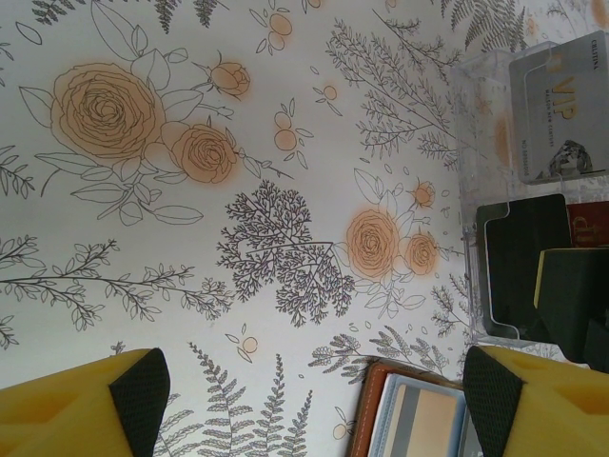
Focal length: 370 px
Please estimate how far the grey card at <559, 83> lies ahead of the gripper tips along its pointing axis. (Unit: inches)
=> 7.4
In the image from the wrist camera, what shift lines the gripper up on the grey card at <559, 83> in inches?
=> right 6.3, up 2.1
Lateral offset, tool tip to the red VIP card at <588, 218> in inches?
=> right 6.8
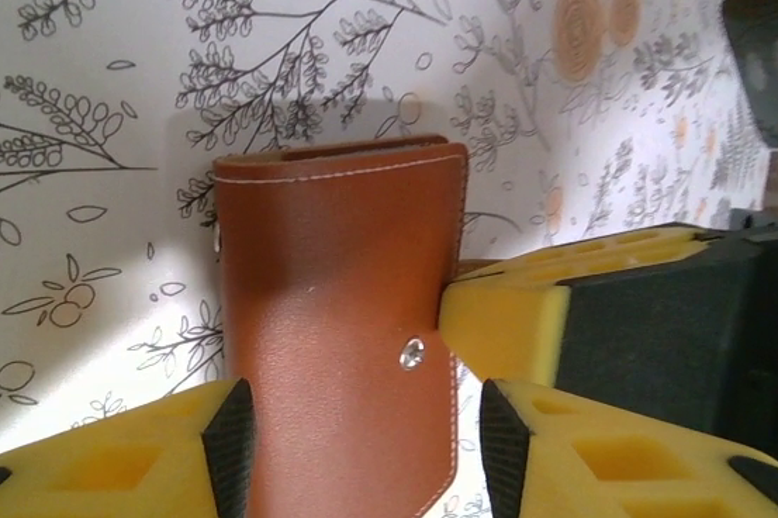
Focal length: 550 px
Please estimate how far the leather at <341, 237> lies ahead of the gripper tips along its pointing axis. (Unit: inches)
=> 1.3
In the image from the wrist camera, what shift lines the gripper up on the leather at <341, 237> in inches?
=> left 0.2, up 0.6
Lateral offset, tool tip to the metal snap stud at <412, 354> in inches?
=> right 0.5
